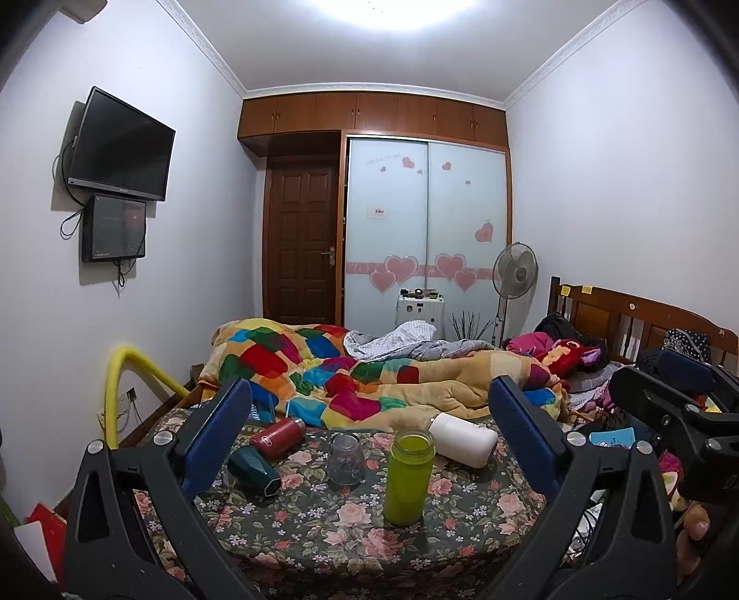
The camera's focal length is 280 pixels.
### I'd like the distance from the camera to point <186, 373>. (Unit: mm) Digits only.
1640

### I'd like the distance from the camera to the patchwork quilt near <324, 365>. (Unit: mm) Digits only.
1147

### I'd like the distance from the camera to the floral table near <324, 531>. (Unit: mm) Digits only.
329

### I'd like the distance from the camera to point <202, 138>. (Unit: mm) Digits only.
1589

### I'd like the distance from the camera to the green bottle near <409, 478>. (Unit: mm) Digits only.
318

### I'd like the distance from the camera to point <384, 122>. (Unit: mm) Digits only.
2184

